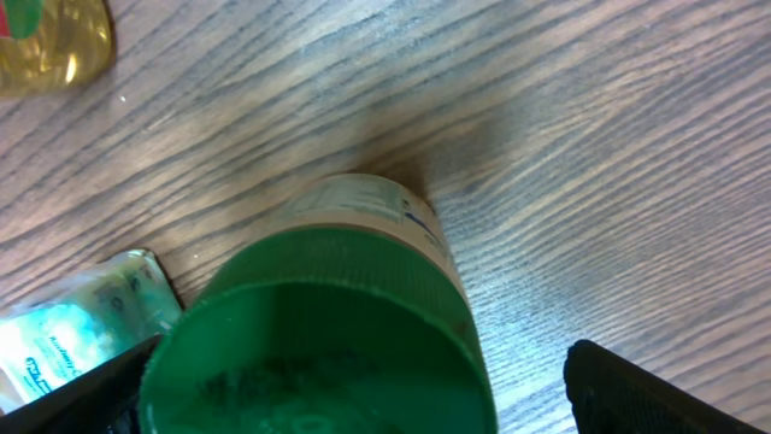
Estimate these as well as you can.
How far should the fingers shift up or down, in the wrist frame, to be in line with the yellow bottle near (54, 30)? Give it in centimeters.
The up/down offset of the yellow bottle near (54, 30) from the tool axis, in the gripper's own frame, is 7 cm up.

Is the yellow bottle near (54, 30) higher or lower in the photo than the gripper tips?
The yellow bottle near (54, 30) is higher in the photo.

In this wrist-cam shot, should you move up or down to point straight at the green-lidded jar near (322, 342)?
Pointing the TCP at the green-lidded jar near (322, 342) means moving it in the image up.

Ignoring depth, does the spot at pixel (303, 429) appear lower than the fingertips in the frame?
Yes.

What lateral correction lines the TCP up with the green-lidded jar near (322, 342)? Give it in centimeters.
In the left-right direction, the green-lidded jar near (322, 342) is displaced from the claw by 1 cm to the left.

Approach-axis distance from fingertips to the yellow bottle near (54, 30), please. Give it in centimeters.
The along-axis distance from the fingertips to the yellow bottle near (54, 30) works out to 5 cm.

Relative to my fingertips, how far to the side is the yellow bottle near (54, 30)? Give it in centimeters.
The side offset from the fingertips to the yellow bottle near (54, 30) works out to 9 cm to the left.

